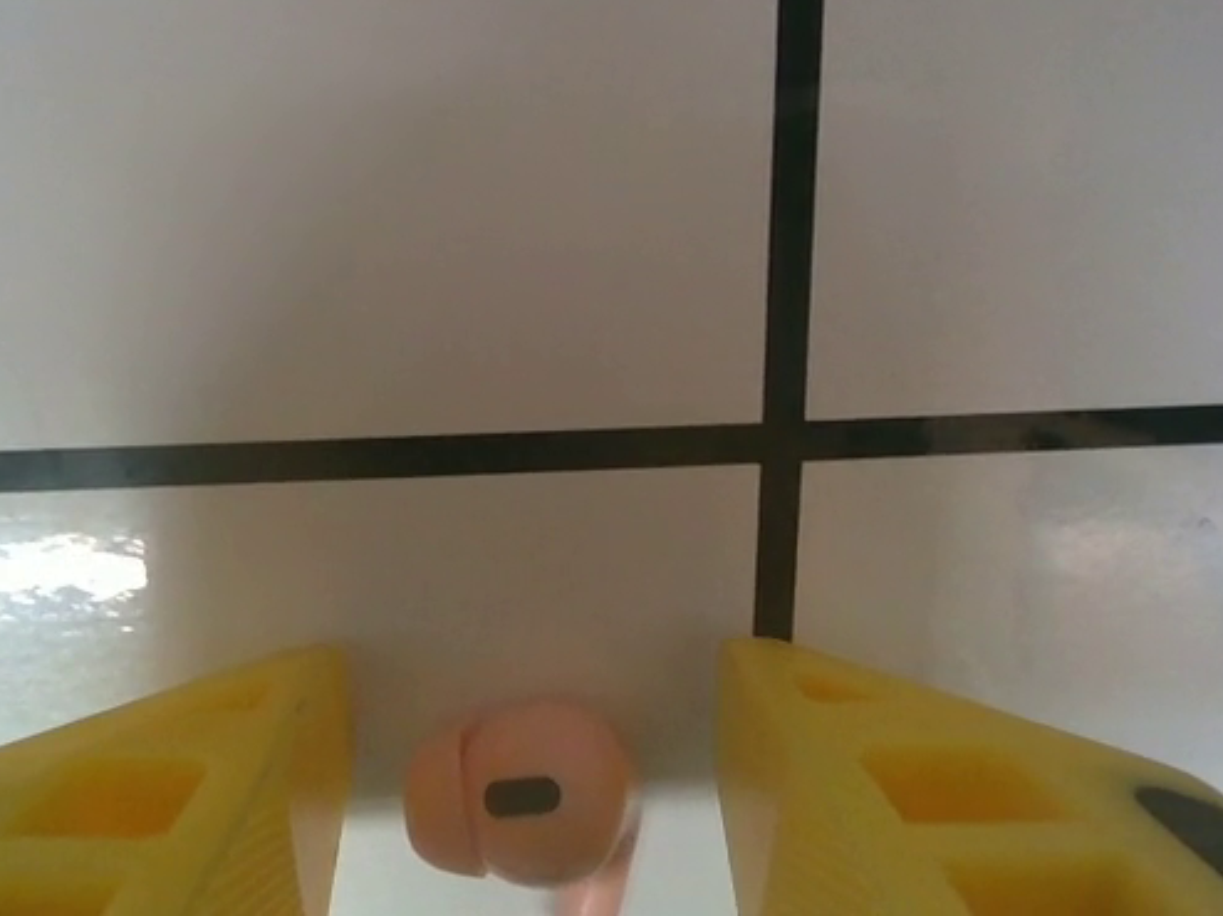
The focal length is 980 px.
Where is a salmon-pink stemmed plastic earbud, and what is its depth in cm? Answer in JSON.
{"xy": [518, 790], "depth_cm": 9.3}
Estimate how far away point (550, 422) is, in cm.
8.8
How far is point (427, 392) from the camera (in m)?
0.087
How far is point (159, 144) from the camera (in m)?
0.081
